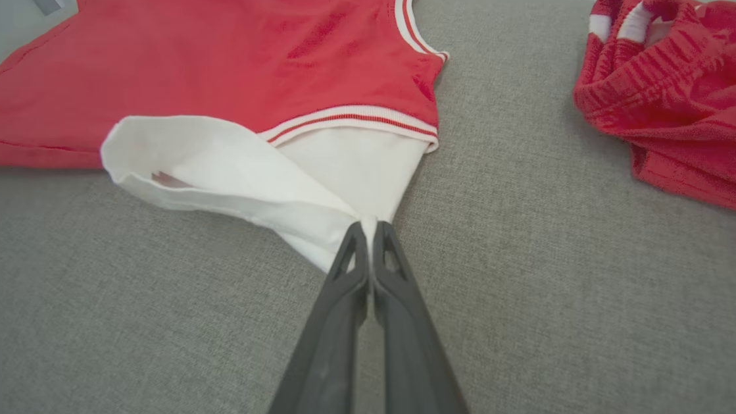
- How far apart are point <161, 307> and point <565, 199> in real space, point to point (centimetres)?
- The Euclidean distance from point <161, 307> to point <565, 199> measures 18.5 cm.
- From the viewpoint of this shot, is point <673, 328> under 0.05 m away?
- Nope.
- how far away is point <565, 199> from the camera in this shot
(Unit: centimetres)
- The distance from the camera to point <565, 199> is 13.9 cm.
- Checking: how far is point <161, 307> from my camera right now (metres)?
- Point <161, 307> is at a depth of 0.145 m.
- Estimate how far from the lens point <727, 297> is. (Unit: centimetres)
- In camera coordinates, point <727, 297> has a depth of 11.1 cm.
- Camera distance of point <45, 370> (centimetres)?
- Point <45, 370> lies at roughly 14.6 cm from the camera.
